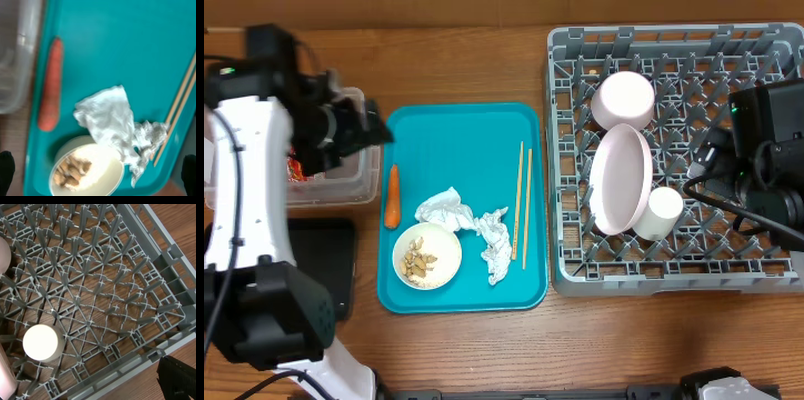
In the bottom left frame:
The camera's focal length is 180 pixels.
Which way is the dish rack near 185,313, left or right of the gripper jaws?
right
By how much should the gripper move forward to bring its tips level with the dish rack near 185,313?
274 mm
